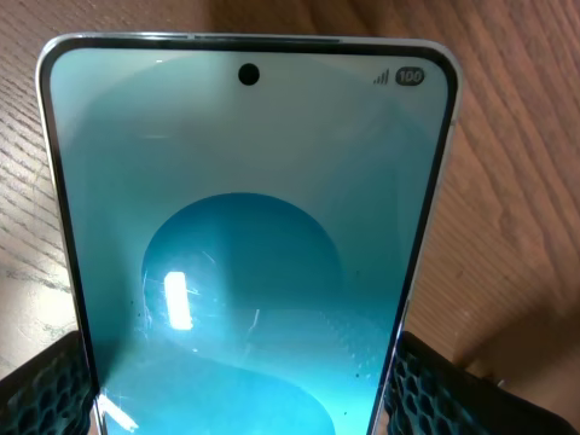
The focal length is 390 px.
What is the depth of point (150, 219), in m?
0.08
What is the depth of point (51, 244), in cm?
20.5
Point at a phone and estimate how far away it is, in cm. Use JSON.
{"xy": [248, 146], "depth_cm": 7.0}
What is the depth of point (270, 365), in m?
0.09
